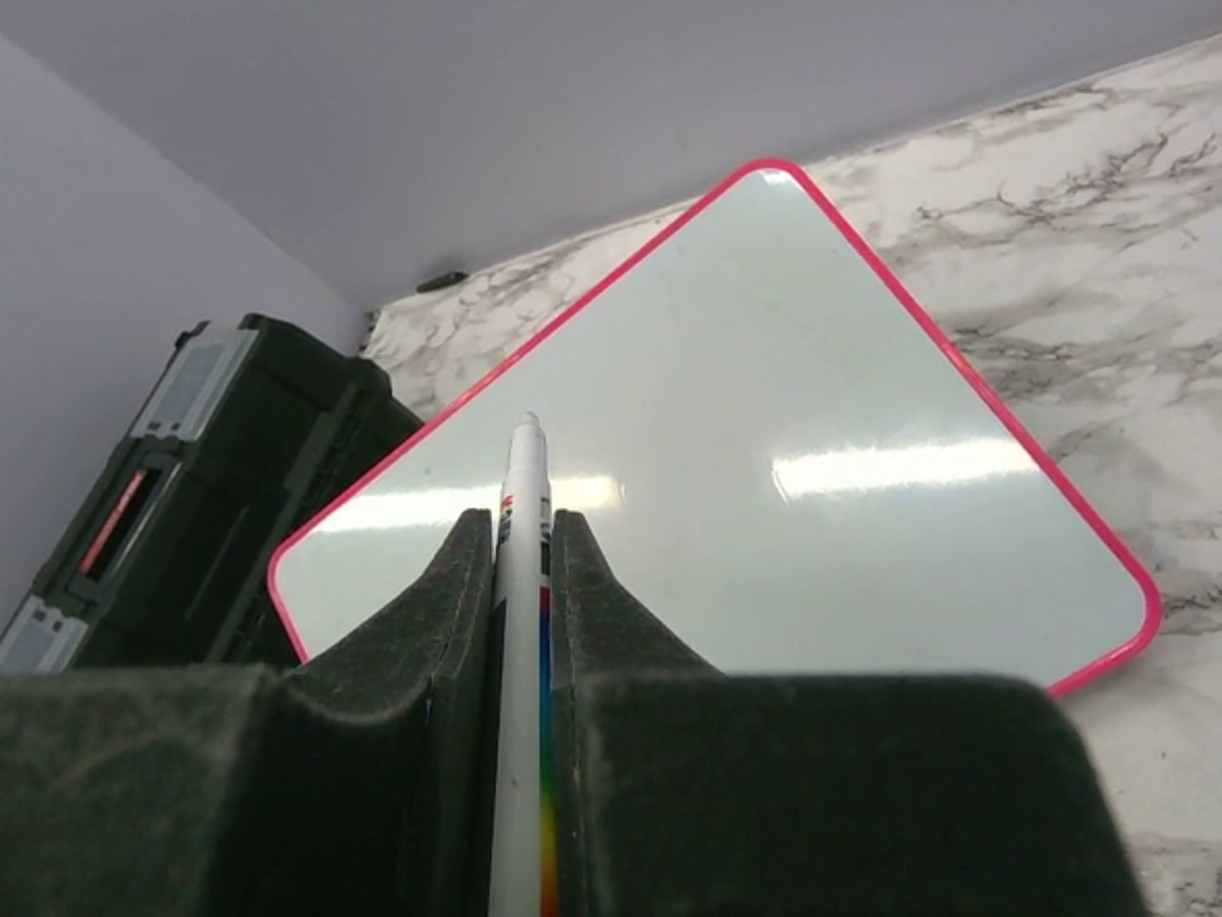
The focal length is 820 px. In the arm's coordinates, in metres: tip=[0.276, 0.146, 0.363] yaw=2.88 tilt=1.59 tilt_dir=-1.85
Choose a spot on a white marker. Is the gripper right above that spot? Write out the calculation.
White marker: pixel (513, 868)
Going straight down, the gripper lands at: (530, 533)
Gap right in the image ≈ 0.018 m, ignoring height (the point only appears left of the landing spot because of the viewpoint)
Gap up in the image ≈ -0.063 m
Image right, in the arm's axes = (cos(yaw), sin(yaw)) = (cos(2.88), sin(2.88)) = (-0.966, 0.259)
Image up, in the arm's axes = (-sin(yaw), cos(yaw)) = (-0.259, -0.966)
Move = gap right × image right + gap up × image up = 0.018 × (-0.966, 0.259) + (-0.063) × (-0.259, -0.966) = (-0.001, 0.066) m
Target = tip + move = (0.276, 0.146) + (-0.001, 0.066) = (0.275, 0.212) m
Distance to move = √((-0.001)² + 0.066²) = 0.066 m
Lined up (within 0.02 m)? 0.066 ≥ 0.02, so no
